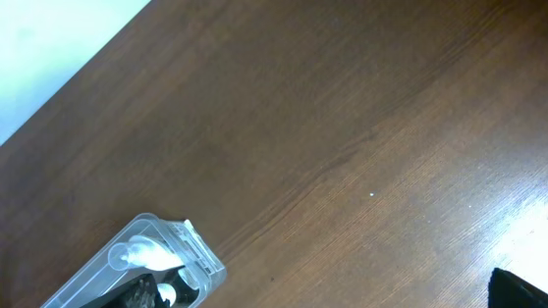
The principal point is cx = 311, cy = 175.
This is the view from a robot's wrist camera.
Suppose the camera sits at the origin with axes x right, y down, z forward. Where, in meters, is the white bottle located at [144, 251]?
(-0.193, 0.088, 0.367)
